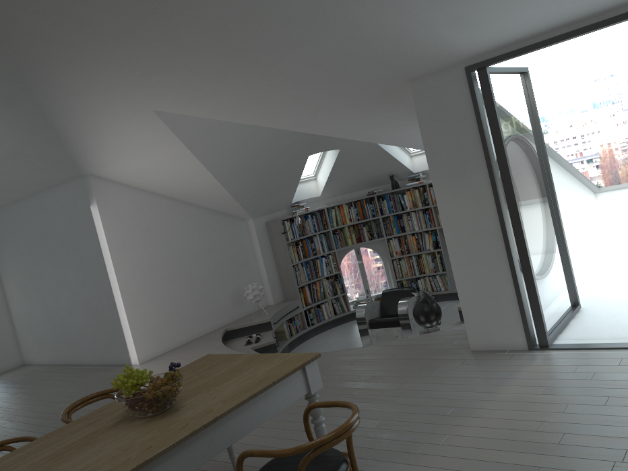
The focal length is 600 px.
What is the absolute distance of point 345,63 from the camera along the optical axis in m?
4.90

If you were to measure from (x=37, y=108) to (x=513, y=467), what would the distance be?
17.3 feet

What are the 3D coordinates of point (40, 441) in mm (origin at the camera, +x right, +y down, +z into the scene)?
(-1442, 1084, 3171)

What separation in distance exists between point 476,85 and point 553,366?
2.29 metres

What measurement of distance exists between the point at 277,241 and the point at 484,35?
5999 mm

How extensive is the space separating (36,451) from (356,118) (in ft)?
13.5

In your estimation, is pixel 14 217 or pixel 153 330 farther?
pixel 14 217

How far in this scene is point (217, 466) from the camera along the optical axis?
425 cm

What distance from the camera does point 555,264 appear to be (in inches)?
532

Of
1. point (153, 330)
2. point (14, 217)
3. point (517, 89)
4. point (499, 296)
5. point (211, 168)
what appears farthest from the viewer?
point (517, 89)

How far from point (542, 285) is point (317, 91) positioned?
9785 mm

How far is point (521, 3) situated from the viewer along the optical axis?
13.4 ft

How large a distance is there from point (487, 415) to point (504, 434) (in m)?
0.31

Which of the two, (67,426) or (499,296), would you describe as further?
(499,296)

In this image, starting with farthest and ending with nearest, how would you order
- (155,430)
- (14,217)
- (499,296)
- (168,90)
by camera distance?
(14,217) → (168,90) → (499,296) → (155,430)

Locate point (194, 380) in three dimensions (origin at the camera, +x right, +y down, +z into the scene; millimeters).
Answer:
(-719, 870, 3609)

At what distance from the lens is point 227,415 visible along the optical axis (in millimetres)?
2992

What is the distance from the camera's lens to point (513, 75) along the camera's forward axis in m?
20.0

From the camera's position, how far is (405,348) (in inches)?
232

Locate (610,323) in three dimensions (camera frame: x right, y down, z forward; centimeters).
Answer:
(256, 76, 521)

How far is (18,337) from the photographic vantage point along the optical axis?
32.9ft

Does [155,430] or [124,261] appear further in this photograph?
[124,261]

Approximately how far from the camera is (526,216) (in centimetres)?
2475
